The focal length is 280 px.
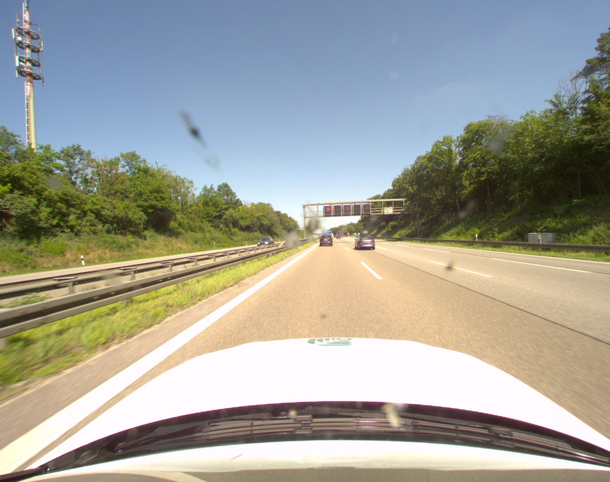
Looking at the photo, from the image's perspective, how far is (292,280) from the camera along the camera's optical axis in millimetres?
9532

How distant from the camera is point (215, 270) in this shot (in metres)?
9.14

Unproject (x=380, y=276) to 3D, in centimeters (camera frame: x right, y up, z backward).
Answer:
(274, -125, -979)

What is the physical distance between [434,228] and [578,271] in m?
43.4

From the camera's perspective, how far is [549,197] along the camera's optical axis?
2722cm

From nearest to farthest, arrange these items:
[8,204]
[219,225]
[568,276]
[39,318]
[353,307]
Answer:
1. [39,318]
2. [353,307]
3. [568,276]
4. [8,204]
5. [219,225]

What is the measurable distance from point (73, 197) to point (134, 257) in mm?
9725

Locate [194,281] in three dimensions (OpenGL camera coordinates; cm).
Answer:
(-315, -113, -826)

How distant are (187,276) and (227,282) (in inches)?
54.6

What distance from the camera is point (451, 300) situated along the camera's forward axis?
5.91 metres

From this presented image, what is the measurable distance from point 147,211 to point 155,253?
16.4 m

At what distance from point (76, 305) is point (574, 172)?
34774 mm

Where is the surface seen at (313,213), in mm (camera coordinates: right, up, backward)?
(1891, 5389, -55073)

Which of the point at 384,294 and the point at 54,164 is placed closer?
the point at 384,294

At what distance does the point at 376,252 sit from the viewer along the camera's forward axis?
22.6 metres

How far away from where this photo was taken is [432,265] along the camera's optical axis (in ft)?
41.1

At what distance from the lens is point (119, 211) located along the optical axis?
132 feet

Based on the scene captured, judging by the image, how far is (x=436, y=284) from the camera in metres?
7.68

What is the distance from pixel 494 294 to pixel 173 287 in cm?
800

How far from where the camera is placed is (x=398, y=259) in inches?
614

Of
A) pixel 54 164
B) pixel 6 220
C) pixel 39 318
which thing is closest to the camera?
pixel 39 318

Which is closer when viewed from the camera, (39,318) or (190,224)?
(39,318)
